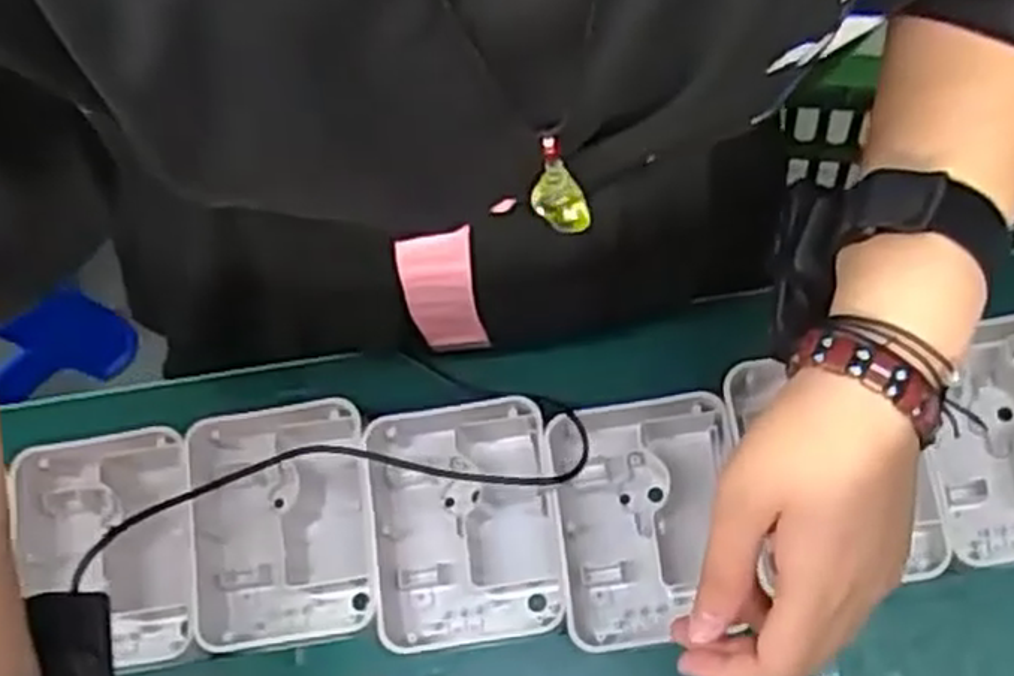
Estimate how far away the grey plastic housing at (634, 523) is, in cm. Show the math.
Endpoints: (662, 398), (601, 653)
Real size ≈ 14.2 cm
Size in pixels = √((662 − 601)² + (653 − 398)²) = 262 px
Focal length ≈ 1030 px
Distance = focal length × real size ÷ size in pixels = 1030 × 14.2 ÷ 262 = 55.8 cm
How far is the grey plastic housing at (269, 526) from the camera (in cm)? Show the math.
Endpoints: (281, 408), (281, 648)
Real size ≈ 13.3 cm
Size in pixels = 648 − 408 = 240 px
Distance = focal length × real size ÷ size in pixels = 1030 × 13.3 ÷ 240 = 57.1 cm
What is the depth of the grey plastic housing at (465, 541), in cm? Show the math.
Endpoints: (471, 402), (471, 646)
Real size ≈ 13.4 cm
Size in pixels = 646 − 402 = 244 px
Distance = focal length × real size ÷ size in pixels = 1030 × 13.4 ÷ 244 = 56.6 cm
